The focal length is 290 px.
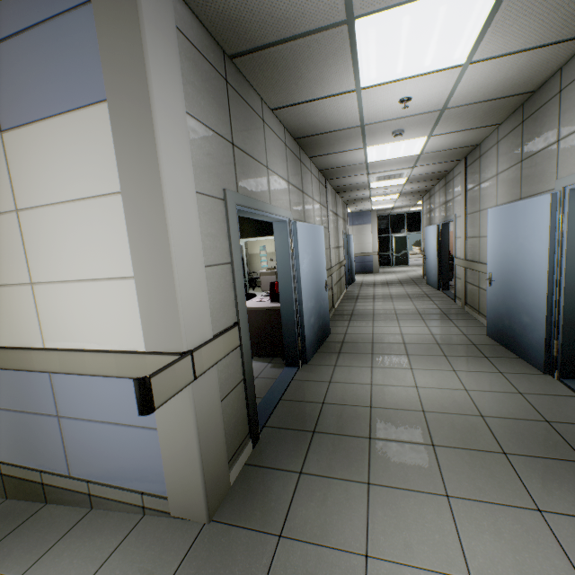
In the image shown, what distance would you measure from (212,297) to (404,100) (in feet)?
10.5

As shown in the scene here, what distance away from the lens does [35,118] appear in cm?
178

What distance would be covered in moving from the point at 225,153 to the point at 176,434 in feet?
6.75

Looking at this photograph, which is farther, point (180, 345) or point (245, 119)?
point (245, 119)

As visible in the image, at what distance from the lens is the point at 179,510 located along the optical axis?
190 cm

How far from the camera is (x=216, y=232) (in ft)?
6.88

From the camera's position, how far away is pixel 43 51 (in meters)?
1.69

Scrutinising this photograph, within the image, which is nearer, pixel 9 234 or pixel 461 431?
pixel 9 234

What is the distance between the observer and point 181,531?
1820 mm

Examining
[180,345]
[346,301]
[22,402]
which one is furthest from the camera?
[346,301]

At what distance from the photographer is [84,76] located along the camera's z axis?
1.63 meters

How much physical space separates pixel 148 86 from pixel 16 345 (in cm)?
210

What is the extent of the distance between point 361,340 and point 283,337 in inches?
65.6

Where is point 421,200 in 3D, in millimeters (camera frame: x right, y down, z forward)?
(5464, -3527, 11695)

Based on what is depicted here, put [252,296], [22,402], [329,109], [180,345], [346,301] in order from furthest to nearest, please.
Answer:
[346,301]
[252,296]
[329,109]
[22,402]
[180,345]

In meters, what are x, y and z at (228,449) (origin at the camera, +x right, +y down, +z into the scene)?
(-0.44, 1.21, 2.15)

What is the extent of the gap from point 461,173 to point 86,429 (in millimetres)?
7647

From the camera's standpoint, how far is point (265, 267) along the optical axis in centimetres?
1359

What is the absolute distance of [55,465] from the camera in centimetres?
225

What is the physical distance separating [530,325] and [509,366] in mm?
566

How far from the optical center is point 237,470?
2229 mm

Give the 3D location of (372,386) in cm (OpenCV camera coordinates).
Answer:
(101, 118, 341)

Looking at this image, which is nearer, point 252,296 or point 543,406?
point 543,406
